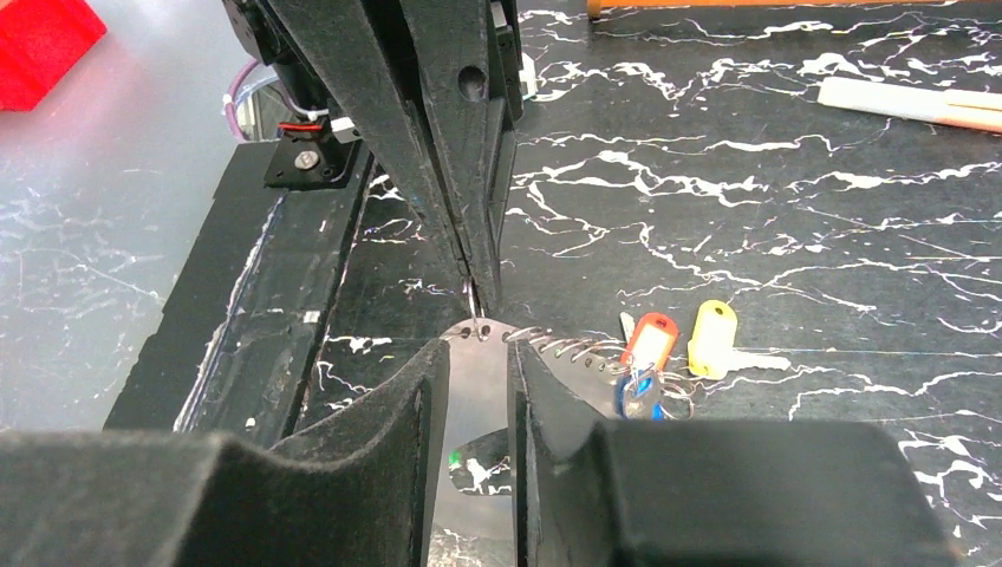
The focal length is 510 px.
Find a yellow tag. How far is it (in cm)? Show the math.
Location: (711, 345)
Opposite edges: (704, 376), (719, 302)
Size in pixels = √((719 − 704)² + (376 − 302)²) = 76 px
Actual size ≈ 4.5 cm
Distance from the camera = focal length × actual size / size in pixels = 510 × 4.5 / 76 = 30.2 cm
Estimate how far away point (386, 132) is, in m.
0.151
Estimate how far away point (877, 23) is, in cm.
42.0
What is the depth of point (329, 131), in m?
0.430
